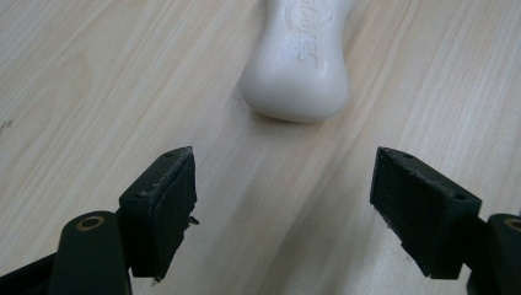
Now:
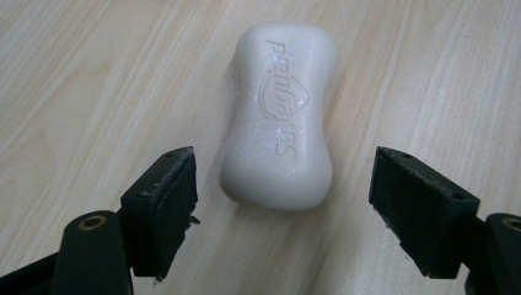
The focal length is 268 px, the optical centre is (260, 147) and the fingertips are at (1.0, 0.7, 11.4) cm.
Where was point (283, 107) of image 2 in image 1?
[307, 22]
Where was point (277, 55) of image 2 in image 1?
out of view
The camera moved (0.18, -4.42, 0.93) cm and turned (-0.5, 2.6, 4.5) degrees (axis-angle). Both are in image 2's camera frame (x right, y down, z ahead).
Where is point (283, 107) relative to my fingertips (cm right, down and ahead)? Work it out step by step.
Same point in image 1: (307, 22)
Lens distortion: small
Without the rotation = (307, 22) rotated by (0.5, -2.6, -4.5) degrees = (285, 17)
Parallax in y = 17 - 107 = -90 px
Pixels from centre = 17 - 147 = -130 px
Depth = (focal length · move down - pixels from centre · move ahead) / parallax = (268 · (-4.42) - (-130) · 0.93) / (-90) = (-1184.56 - (-120.9)) / (-90) = -1063.66 / (-90) = 11.8 cm
Right of the camera = (x - centre x) · depth / focal length = (283 - 260) · 11.8 / 268 = 1.0 cm
Down from the camera = (y - centre y) · depth / focal length = (107 - 147) · 11.8 / 268 = -1.8 cm
From the fingertips = (right, down, depth) - fingertips = (1.0, -1.8, 11.8) - (1.0, 0.7, 11.4) = (0.0, -2.5, 0.4) cm
Would closing now pinch that exact spot? no
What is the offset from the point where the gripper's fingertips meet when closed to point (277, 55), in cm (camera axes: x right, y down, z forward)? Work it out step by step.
Same point in image 1: out of view, so can't triangulate
Depth by eye ≈ 12.2 cm
Right of the camera = (x - centre x) · depth / focal length = (277 - 260) · 12.2 / 268 = 0.8 cm
Down from the camera = (y - centre y) · depth / focal length = (55 - 147) · 12.2 / 268 = -4.2 cm
From the fingertips = (right, down, depth) - fingertips = (0.8, -4.2, 12.2) - (1.0, 0.7, 11.4) = (-0.2, -4.9, 0.8) cm
Would closing now pinch that exact spot? no
